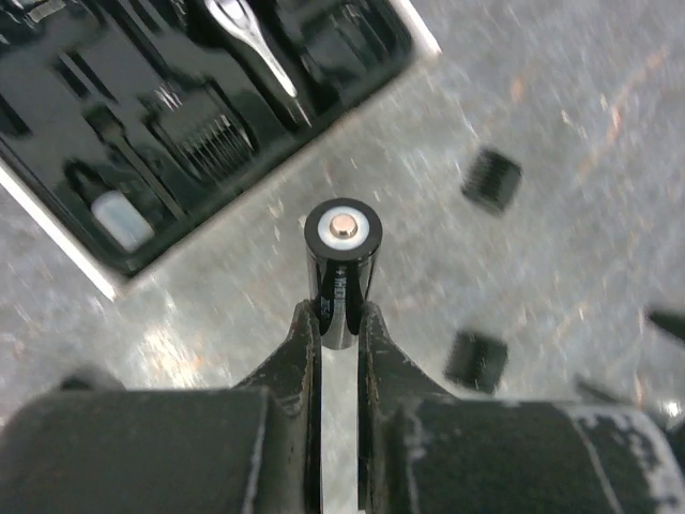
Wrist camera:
Q1. Checking: how far is pixel (x=224, y=191) from my camera right now?
A1. Measured from the camera, pixel (x=224, y=191) is 26.5 cm away.

Q2. Checking: how far is pixel (x=667, y=105) from my camera right now?
A2. Measured from the camera, pixel (x=667, y=105) is 42.0 cm away.

Q3. Checking: how far is pixel (x=117, y=80) from my camera right now?
A3. Measured from the camera, pixel (x=117, y=80) is 28.0 cm away.

Q4. Checking: how far is pixel (x=390, y=236) from my camera right now?
A4. Measured from the camera, pixel (x=390, y=236) is 35.0 cm away.

